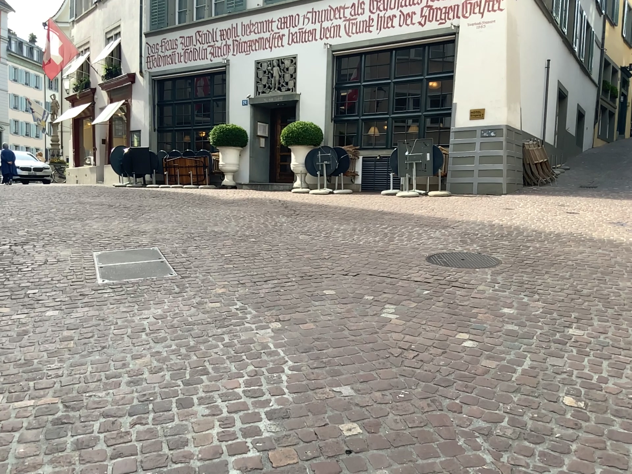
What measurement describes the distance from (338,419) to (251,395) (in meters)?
0.47

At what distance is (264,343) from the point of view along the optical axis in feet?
10.6

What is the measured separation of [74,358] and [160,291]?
4.55 ft

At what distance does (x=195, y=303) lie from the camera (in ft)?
13.2

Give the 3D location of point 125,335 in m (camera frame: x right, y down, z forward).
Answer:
(-1.17, 0.63, 3.34)

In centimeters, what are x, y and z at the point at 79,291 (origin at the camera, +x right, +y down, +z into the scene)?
(-191, 45, 433)

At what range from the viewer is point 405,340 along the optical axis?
330cm

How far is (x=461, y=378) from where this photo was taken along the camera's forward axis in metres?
2.80

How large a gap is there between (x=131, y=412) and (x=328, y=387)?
0.96 m

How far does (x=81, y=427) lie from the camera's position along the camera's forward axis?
230cm

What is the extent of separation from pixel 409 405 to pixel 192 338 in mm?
1460

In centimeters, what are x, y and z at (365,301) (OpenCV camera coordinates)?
(42, 50, 408)

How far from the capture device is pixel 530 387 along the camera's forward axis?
8.77 feet

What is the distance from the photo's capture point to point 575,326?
348 centimetres

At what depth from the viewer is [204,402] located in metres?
2.52

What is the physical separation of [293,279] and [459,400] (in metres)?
2.41

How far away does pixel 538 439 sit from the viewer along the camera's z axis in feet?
7.29
